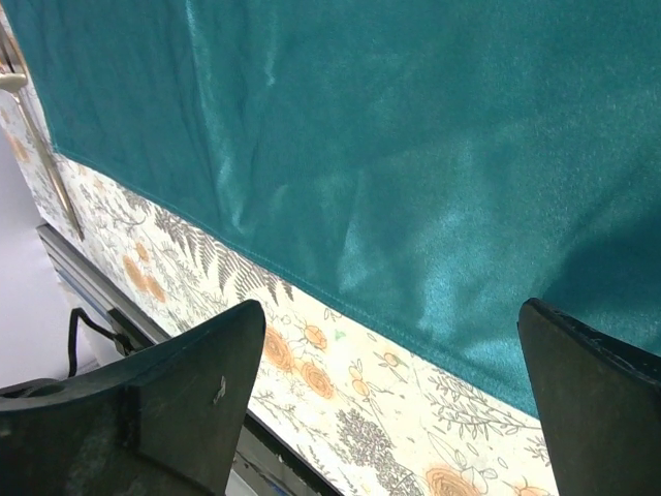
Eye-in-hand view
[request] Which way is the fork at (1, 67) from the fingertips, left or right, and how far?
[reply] Maybe 33.4 cm to the left.
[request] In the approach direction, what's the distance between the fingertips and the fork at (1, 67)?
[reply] Roughly 28.1 cm ahead of the tips.
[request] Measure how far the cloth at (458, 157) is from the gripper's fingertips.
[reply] I estimate 5.4 cm.
